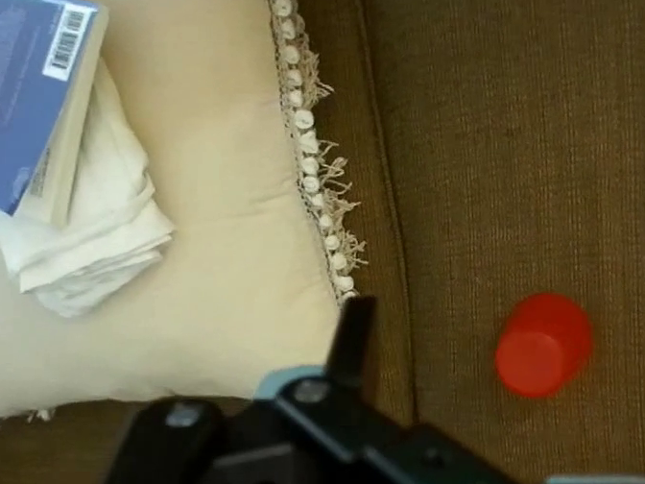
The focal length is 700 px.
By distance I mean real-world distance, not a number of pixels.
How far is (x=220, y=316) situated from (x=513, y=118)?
11.59 inches

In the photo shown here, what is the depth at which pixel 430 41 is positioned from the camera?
0.614m

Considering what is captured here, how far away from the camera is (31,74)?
1.737 feet

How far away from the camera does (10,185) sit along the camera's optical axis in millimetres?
518

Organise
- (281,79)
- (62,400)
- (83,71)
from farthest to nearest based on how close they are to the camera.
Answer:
(62,400) > (281,79) > (83,71)

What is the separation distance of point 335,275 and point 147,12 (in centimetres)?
25.4

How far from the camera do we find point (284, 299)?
591 mm

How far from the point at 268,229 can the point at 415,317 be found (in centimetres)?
17.4

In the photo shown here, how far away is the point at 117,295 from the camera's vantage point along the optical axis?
585 mm

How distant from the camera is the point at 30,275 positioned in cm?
54.8

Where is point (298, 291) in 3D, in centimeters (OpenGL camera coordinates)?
(-1.9, -4.1, -59.5)

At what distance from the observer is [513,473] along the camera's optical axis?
63.2cm

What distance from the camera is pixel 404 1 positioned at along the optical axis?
62.2 centimetres

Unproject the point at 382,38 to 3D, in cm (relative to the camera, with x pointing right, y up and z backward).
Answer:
(5.5, 18.4, -64.1)

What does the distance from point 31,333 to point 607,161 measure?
513 mm

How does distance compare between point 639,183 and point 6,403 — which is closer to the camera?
point 639,183

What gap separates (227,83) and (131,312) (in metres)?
0.198

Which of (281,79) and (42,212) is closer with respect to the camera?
(42,212)

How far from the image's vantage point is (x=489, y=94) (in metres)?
0.595

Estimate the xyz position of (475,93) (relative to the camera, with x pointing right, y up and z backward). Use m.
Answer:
(0.133, 0.129, -0.601)

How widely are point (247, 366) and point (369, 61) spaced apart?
29.3 centimetres

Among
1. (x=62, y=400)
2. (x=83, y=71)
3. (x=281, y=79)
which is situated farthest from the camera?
(x=62, y=400)

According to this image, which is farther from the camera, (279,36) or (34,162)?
(279,36)
